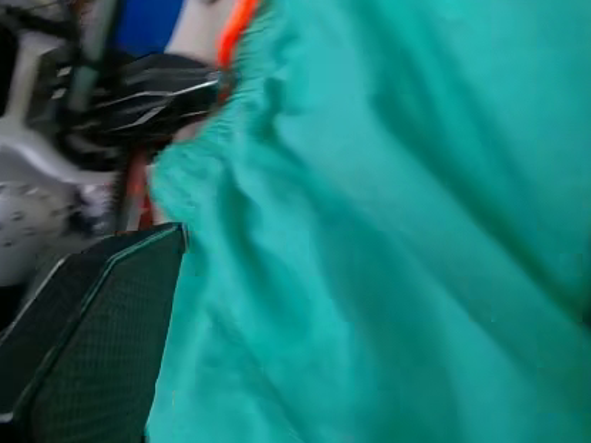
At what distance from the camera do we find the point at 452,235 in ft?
0.288

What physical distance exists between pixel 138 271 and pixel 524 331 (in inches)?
2.25

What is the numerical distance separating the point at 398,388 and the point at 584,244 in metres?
0.038

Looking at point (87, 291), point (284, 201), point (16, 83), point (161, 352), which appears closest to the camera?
point (87, 291)

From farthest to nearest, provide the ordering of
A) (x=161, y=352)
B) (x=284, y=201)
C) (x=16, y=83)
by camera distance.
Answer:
(x=16, y=83)
(x=284, y=201)
(x=161, y=352)

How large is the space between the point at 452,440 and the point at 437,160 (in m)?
0.045

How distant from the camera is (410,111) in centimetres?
10.0

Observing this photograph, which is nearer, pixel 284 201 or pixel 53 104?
pixel 284 201

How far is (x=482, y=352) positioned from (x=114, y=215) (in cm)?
20.9

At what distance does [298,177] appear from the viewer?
0.426ft

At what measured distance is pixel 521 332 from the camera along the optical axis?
81mm

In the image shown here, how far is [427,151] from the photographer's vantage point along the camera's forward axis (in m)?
0.095

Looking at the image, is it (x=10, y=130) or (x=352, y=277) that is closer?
(x=352, y=277)

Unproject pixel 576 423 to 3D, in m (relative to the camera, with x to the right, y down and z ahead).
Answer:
(0.040, 0.029, 0.077)

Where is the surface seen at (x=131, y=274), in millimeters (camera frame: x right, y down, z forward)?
(-23, 7, 81)

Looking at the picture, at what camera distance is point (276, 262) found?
0.127m

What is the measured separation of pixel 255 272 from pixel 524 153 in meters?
0.068

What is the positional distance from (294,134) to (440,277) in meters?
0.058

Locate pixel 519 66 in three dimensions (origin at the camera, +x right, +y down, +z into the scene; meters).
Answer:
(0.037, -0.026, 0.088)

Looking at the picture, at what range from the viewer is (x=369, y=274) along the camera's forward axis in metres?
0.101

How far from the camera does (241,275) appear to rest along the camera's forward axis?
0.133 metres

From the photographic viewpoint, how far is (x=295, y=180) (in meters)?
0.130
